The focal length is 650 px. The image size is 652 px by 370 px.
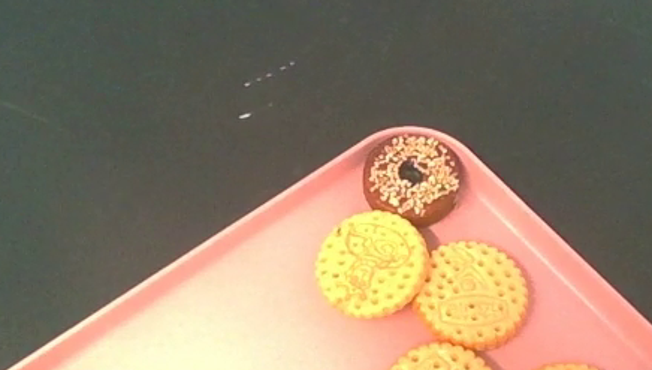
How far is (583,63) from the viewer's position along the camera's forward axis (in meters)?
0.34

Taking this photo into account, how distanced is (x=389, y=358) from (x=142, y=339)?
0.10 meters

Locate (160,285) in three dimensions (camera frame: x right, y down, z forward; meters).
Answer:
(-0.068, 0.042, 0.274)

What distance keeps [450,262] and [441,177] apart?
0.130ft

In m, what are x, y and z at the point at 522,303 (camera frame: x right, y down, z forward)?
(0.081, 0.048, 0.260)

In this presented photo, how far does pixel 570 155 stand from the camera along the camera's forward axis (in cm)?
31.3

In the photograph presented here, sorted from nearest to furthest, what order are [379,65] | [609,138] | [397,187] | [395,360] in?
[395,360]
[397,187]
[609,138]
[379,65]

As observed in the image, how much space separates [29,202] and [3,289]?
4.3 cm

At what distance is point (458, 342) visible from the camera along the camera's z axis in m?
0.26

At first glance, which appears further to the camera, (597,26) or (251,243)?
(597,26)

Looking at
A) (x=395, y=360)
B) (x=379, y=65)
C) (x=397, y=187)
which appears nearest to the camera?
(x=395, y=360)

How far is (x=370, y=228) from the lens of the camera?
278 mm

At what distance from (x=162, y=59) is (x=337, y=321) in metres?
0.18

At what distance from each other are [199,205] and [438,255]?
11.3 cm

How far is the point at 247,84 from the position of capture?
0.34 metres

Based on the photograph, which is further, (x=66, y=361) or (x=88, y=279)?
(x=88, y=279)

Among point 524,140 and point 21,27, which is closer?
point 524,140

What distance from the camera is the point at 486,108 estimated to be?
0.33 metres

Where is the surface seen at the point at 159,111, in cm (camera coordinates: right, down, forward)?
(-8.4, -3.7, 33.6)

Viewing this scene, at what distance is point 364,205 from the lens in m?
0.30

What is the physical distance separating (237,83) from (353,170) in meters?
0.08

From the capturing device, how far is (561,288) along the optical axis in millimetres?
273

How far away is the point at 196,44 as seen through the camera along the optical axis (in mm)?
360
